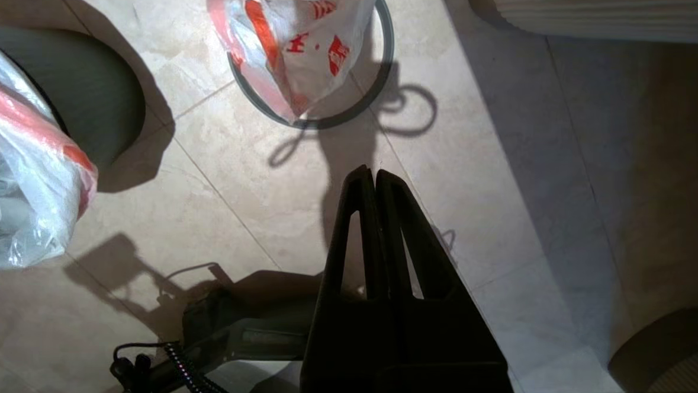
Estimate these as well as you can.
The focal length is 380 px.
the surface at column 524, row 131 depth value ... 27 inches
straight-line distance the surface at column 524, row 131 to the surface at column 392, row 151 ... 10 inches
the surface at column 602, row 284 depth (from camera) ... 34 inches
Distance (the surface at column 602, row 258, the surface at column 677, row 245) ... 7 inches
nearest pick (the surface at column 677, row 245, the surface at column 357, row 150) ... the surface at column 357, row 150
shallower of the surface at column 602, row 258 and the surface at column 418, row 171 ... the surface at column 418, row 171
the surface at column 392, row 151 distance from lens ... 27 inches
